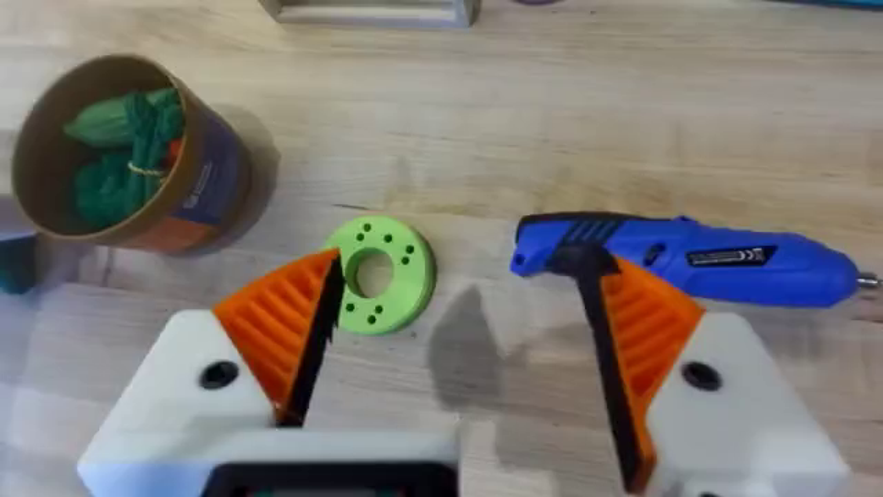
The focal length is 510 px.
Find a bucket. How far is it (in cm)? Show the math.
Pixel: (188, 213)
Endpoints: (122, 245), (145, 58)
Size in pixels = √((145 − 122)² + (245 − 58)²) = 188 px
Actual size ≈ 13.2 cm
Distance = focal length × actual size ÷ size in pixels = 510 × 13.2 ÷ 188 = 35.8 cm
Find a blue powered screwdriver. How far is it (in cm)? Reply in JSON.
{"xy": [725, 264], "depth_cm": 29.6}
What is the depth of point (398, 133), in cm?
41.2
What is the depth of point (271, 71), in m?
0.450
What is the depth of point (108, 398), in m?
0.407
